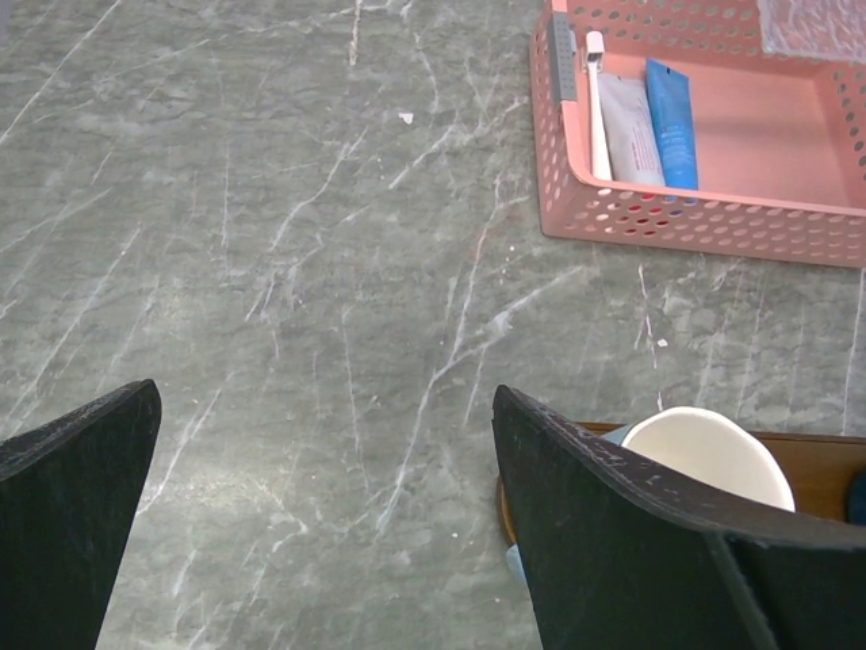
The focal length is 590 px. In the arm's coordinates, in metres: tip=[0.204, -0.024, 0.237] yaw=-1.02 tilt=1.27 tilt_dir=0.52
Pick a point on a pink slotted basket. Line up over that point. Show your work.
Pink slotted basket: at (820, 220)
Going straight down, the gripper lands at: (292, 493)
Offset right in the image ≈ 0.343 m
Offset up in the image ≈ 0.178 m
Image right, in the arm's axes = (cos(yaw), sin(yaw)) = (cos(-1.02), sin(-1.02)) = (0.523, -0.852)
Image up, in the arm's axes = (-sin(yaw), cos(yaw)) = (0.852, 0.523)
Move = offset right × image right + offset up × image up = 0.343 × (0.523, -0.852) + 0.178 × (0.852, 0.523) = (0.331, -0.199) m
New position = tip + move = (0.204, -0.024) + (0.331, -0.199) = (0.535, -0.223) m
Length of the move = √(0.331² + (-0.199)²) = 0.386 m
Lined up already (within 0.02 m)? 0.386 ≥ 0.02, so no
